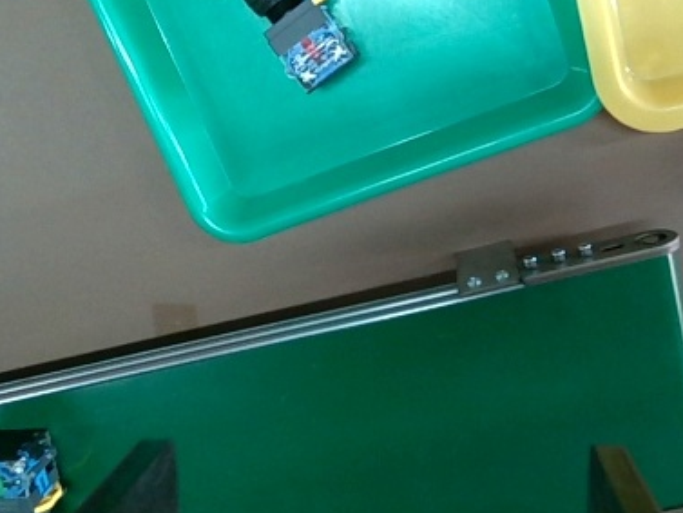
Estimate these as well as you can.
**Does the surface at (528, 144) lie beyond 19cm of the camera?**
yes

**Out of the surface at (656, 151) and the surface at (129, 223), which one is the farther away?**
the surface at (129, 223)

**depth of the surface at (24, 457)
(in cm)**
42.1cm

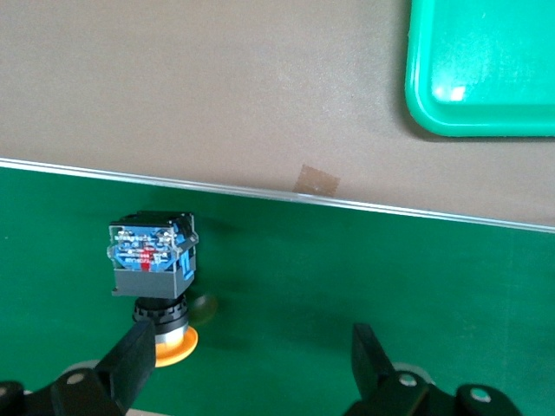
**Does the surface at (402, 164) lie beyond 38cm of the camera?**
no

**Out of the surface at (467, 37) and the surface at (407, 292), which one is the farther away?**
the surface at (467, 37)

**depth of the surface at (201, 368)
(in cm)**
20.7cm

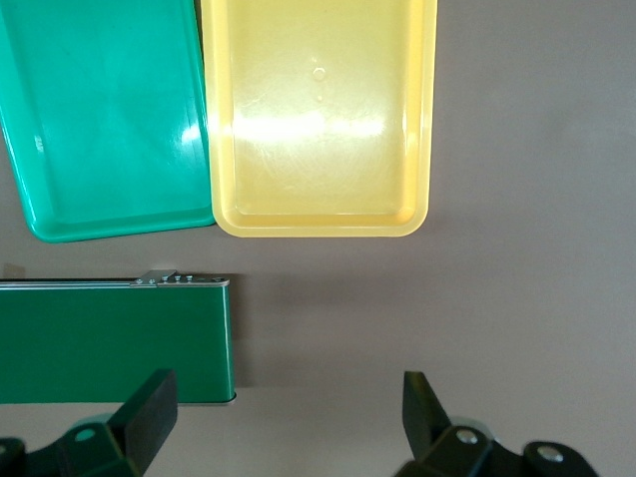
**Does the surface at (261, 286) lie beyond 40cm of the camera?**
yes

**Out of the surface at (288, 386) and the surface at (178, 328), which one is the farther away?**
the surface at (288, 386)

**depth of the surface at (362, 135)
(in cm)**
48.2cm

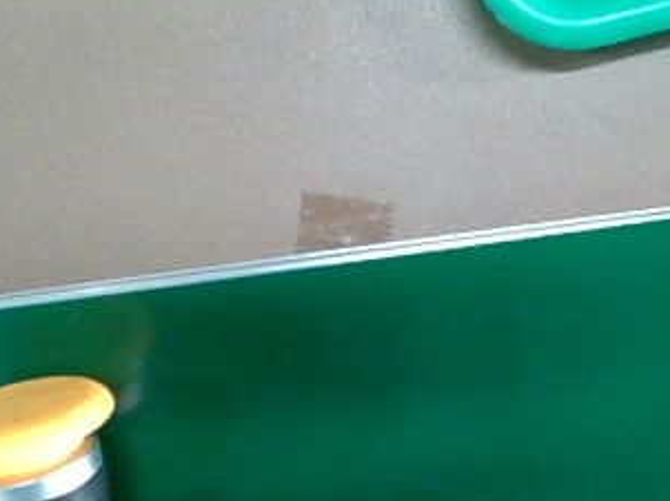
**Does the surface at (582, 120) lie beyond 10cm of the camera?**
yes

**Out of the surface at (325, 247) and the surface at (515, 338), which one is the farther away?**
the surface at (325, 247)

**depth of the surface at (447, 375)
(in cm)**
20.3cm

